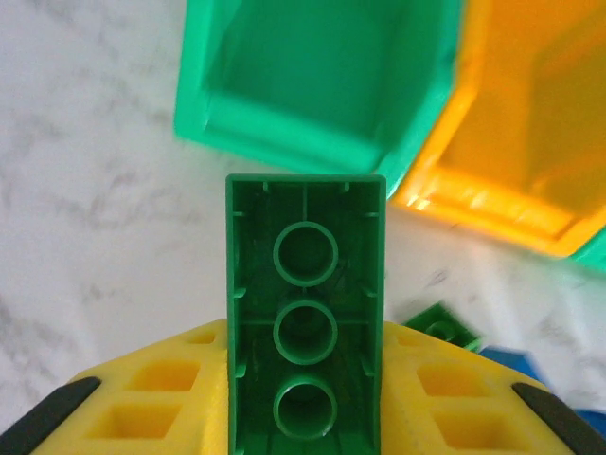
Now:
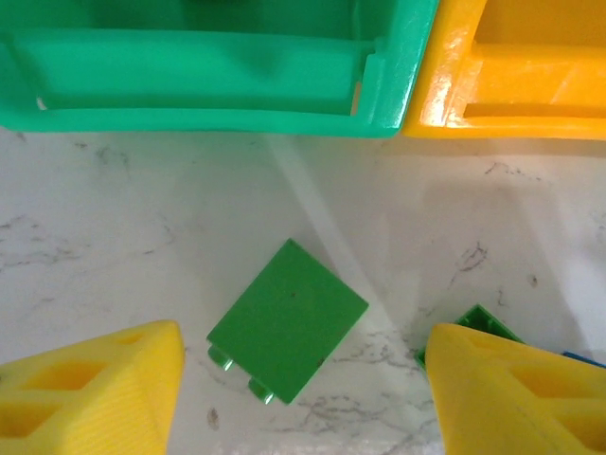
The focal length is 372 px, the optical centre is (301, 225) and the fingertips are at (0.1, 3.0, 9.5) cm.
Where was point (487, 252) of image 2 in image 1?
[447, 275]
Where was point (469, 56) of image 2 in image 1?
[434, 170]
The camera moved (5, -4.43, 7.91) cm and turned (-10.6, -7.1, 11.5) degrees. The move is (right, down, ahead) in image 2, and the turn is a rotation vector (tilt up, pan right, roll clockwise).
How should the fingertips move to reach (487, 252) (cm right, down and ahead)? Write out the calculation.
Same point in image 1: (447, 275)
Lens distortion: small
With the camera's turn undone = (447, 275) rotated by (10.6, 7.1, -11.5) degrees = (504, 170)
Parallax in y = 170 − 252 = -82 px
Pixels from centre = 170 − 225 = -55 px
Depth = (focal length × move down − pixels from centre × move ahead) / parallax = (372 × (-4.43) − (-55) × 7.91) / (-82) = (-1647.96 − (-435.05)) / (-82) = -1212.91 / (-82) = 14.8 cm
Right of the camera = (x − centre x) × depth / focal length = (487 − 301) × 14.8 / 372 = 7.4 cm
Down from the camera = (y − centre y) × depth / focal length = (252 − 225) × 14.8 / 372 = 1.1 cm
From the fingertips = (right, down, depth) − fingertips = (7.4, 1.1, 14.8) − (0.1, 3.0, 9.5) = (7.3, -1.9, 5.3) cm
Between the fingers? no
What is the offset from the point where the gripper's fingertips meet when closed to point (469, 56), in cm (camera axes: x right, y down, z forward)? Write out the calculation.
Same point in image 1: (434, 170)
Lens distortion: small
With the camera's turn undone = (434, 170) rotated by (10.6, 7.1, -11.5) degrees = (475, 58)
Parallax in x = 475 − 469 = 6 px, too small to triangulate
Estimated depth ≈ 9.8 cm
Right of the camera = (x − centre x) × depth / focal length = (469 − 301) × 9.8 / 372 = 4.4 cm
Down from the camera = (y − centre y) × depth / focal length = (56 − 225) × 9.8 / 372 = -4.5 cm
From the fingertips = (right, down, depth) − fingertips = (4.4, -4.5, 9.8) − (0.1, 3.0, 9.5) = (4.3, -7.5, 0.3) cm
Between the fingers? no
